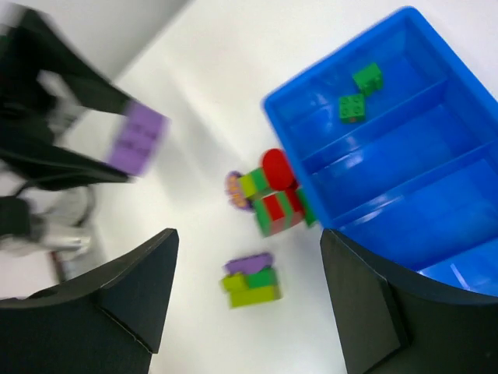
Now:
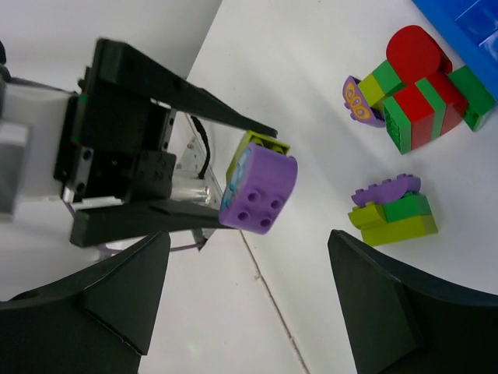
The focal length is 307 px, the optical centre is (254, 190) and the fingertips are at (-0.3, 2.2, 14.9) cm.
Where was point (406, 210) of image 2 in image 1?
[262, 281]
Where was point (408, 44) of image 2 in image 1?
[275, 162]
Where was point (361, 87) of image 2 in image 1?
[240, 181]
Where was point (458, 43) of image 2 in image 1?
[300, 173]
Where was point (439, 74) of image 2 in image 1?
[291, 189]
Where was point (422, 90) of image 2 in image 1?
[280, 200]
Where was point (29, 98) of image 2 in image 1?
out of view
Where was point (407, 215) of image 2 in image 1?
[263, 284]
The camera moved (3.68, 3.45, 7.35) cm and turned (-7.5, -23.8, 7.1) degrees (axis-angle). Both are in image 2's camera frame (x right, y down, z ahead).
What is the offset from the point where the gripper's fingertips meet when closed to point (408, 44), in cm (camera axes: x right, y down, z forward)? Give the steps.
Match in image 1: (275, 162)
Lens distortion: small
Corrected for the turn = (275, 162) rotated by (7.5, 23.8, -7.1) degrees = (410, 102)
Disparity in y = 102 - 44 = 58 px
Pixels from centre = 102 - 190 = -88 px
Depth = (focal length * move down - pixels from centre * move ahead) / disparity = (307 * 3.45 - (-88) * 7.35) / 58 = (1059.15 - (-646.8)) / 58 = 1705.95 / 58 = 29.4 cm
Right of the camera ≈ 14.8 cm
Down from the camera ≈ -14.3 cm
From the fingertips = (right, down, depth) - fingertips = (14.8, -14.3, 29.4) - (-0.3, 2.2, 14.9) = (15.1, -16.5, 14.5) cm
Between the fingers? no
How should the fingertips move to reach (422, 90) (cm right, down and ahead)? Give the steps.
Match in image 1: (280, 200)
Lens distortion: small
Corrected for the turn = (280, 200) rotated by (7.5, 23.8, -7.1) degrees = (421, 145)
Disparity in y = 145 - 90 = 55 px
Pixels from centre = 145 - 190 = -45 px
Depth = (focal length * move down - pixels from centre * move ahead) / disparity = (307 * 3.45 - (-45) * 7.35) / 55 = (1059.15 - (-330.75)) / 55 = 1389.9 / 55 = 25.3 cm
Right of the camera ≈ 14.0 cm
Down from the camera ≈ -8.3 cm
From the fingertips = (right, down, depth) - fingertips = (14.0, -8.3, 25.3) - (-0.3, 2.2, 14.9) = (14.3, -10.5, 10.4) cm
Between the fingers? no
